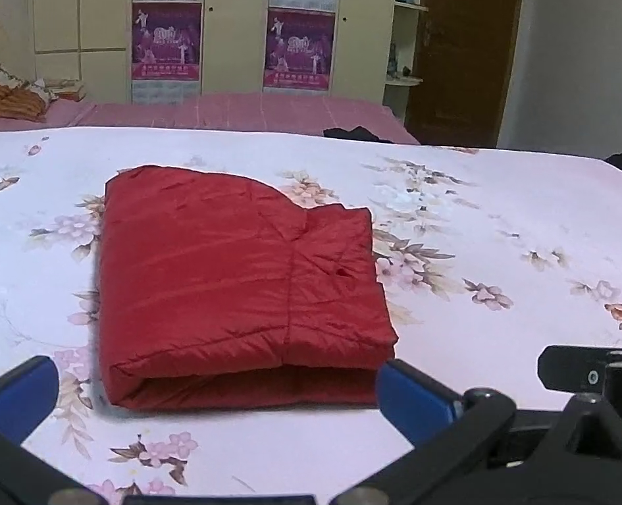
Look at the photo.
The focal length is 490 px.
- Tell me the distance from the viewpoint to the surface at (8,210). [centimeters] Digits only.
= 55.8
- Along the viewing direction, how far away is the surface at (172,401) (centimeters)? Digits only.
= 32.9
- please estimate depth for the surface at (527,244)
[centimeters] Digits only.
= 67.2
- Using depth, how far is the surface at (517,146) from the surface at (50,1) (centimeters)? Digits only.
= 331.7
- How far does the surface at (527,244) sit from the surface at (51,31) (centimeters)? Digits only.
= 265.3
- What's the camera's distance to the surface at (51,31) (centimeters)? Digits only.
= 227.4
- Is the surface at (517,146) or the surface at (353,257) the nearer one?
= surface at (353,257)
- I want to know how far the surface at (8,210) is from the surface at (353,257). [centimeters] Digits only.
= 45.1
